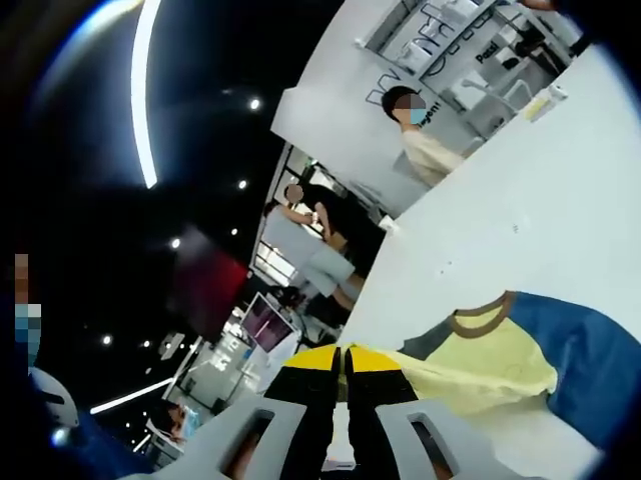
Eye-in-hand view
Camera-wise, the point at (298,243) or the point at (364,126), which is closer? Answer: point at (298,243)
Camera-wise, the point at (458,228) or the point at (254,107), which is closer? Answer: point at (458,228)
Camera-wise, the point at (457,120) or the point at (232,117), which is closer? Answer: point at (457,120)
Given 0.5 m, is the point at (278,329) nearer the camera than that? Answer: No
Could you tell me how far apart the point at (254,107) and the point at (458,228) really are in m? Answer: 2.58
